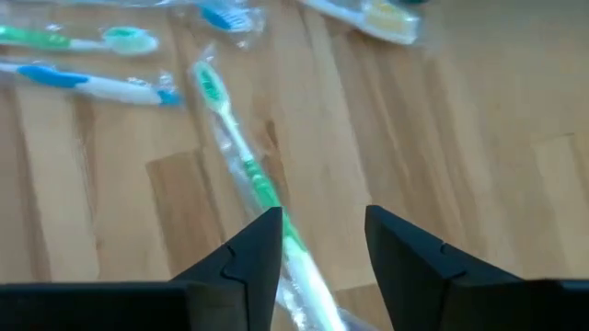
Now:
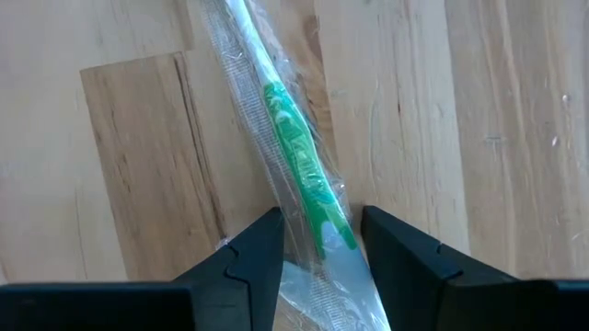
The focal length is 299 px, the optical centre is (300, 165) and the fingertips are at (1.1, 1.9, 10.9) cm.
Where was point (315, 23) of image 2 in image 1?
[272, 124]
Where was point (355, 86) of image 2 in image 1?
[299, 159]
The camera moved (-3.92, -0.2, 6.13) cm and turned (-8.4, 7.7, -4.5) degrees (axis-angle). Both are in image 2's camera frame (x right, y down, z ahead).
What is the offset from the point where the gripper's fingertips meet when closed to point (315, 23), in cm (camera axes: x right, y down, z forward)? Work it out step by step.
Same point in image 1: (272, 124)
Lens distortion: small
Corrected for the turn = (272, 124) rotated by (8.4, -7.7, 4.5) degrees = (234, 73)
Shift in x = 234 - 315 = -81 px
Pixels from centre = 234 - 300 = -66 px
Depth = (focal length * move right - pixels from centre * move ahead) / shift = (299 * (-3.92) - (-66) * 6.13) / (-81) = (-1172.08 - (-404.58)) / (-81) = -767.5 / (-81) = 9.5 cm
Right of the camera = (x - centre x) * depth / focal length = (315 - 300) * 9.5 / 299 = 0.5 cm
Down from the camera = (y - centre y) * depth / focal length = (23 - 165) * 9.5 / 299 = -4.5 cm
From the fingertips = (right, down, depth) - fingertips = (0.5, -4.5, 9.5) - (1.1, 1.9, 10.9) = (-0.6, -6.4, -1.4) cm
Between the fingers? no
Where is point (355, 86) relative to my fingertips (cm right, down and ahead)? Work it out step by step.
Same point in image 1: (299, 159)
Lens distortion: small
Corrected for the turn = (299, 159) rotated by (8.4, -7.7, 4.5) degrees = (260, 113)
Shift in x = 260 - 355 = -95 px
Pixels from centre = 260 - 300 = -40 px
Depth = (focal length * move right - pixels from centre * move ahead) / shift = (299 * (-3.92) - (-40) * 6.13) / (-95) = (-1172.08 - (-245.2)) / (-95) = -926.88 / (-95) = 9.8 cm
Right of the camera = (x - centre x) * depth / focal length = (355 - 300) * 9.8 / 299 = 1.8 cm
Down from the camera = (y - centre y) * depth / focal length = (86 - 165) * 9.8 / 299 = -2.6 cm
From the fingertips = (right, down, depth) - fingertips = (1.8, -2.6, 9.8) - (1.1, 1.9, 10.9) = (0.7, -4.5, -1.1) cm
Between the fingers? no
